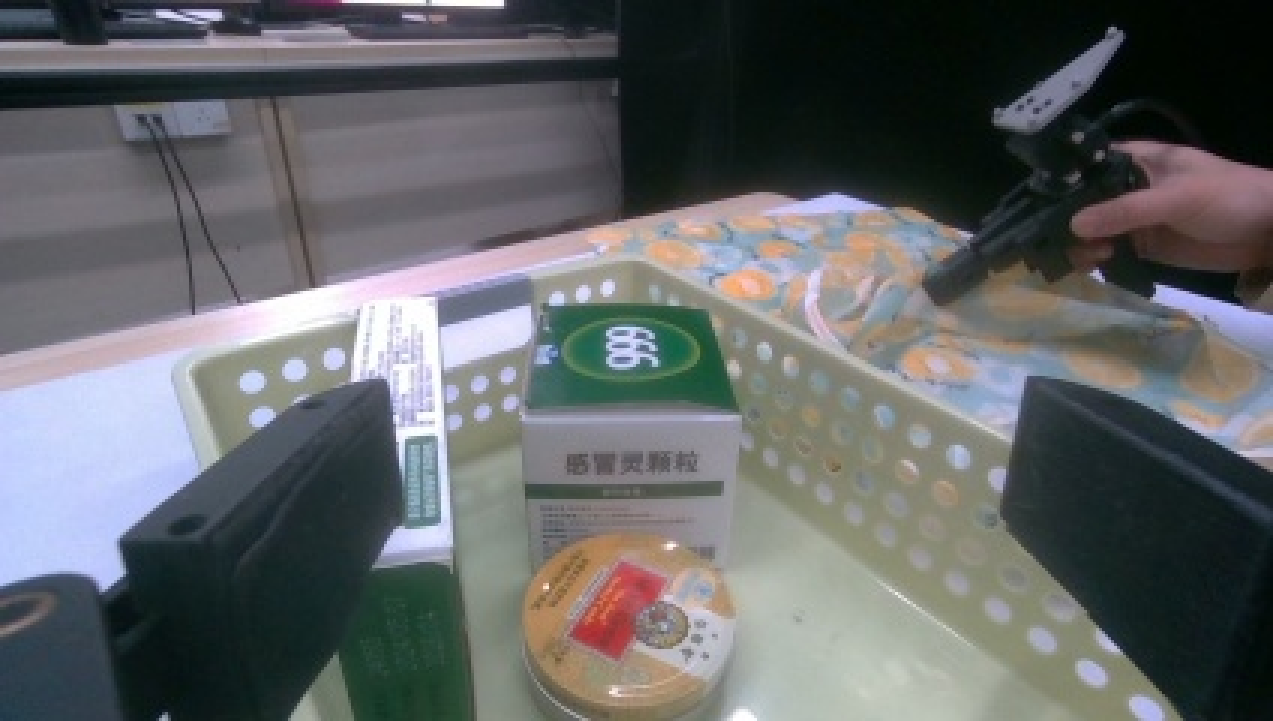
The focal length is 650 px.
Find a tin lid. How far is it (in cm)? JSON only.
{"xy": [628, 608], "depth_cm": 21.6}
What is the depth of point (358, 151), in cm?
144.0
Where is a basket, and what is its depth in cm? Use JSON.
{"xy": [908, 623], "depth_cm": 24.4}
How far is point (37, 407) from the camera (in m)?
0.339
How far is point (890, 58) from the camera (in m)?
1.065
